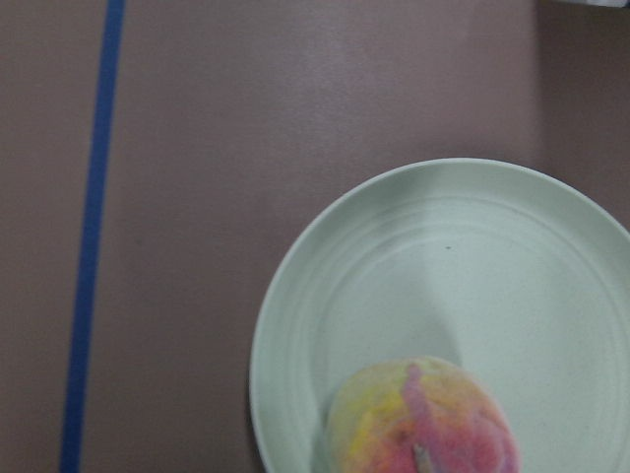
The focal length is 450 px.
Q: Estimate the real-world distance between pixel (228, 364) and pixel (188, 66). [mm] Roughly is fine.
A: About 171 mm
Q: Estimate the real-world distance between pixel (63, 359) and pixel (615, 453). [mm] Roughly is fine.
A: About 299 mm
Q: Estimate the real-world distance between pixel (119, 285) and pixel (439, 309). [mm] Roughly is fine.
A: About 176 mm
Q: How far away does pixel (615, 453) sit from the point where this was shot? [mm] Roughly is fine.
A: About 243 mm
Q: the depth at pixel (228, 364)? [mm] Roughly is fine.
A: About 246 mm
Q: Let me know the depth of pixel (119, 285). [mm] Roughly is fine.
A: About 245 mm
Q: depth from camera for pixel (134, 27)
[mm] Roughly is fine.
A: About 264 mm
